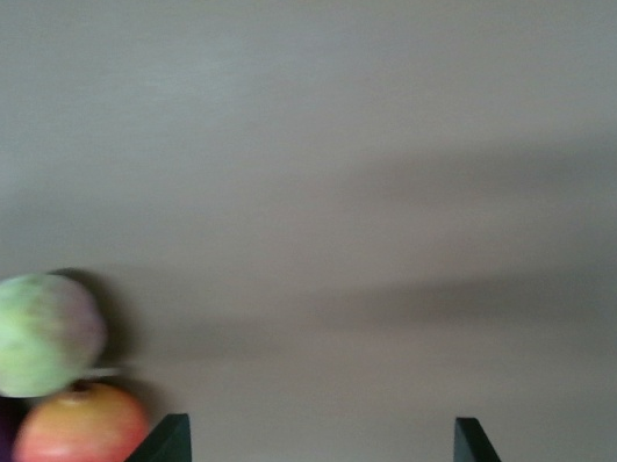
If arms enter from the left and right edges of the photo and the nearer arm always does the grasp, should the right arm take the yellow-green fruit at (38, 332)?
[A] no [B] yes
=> A
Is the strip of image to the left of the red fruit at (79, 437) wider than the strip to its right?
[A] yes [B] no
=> B
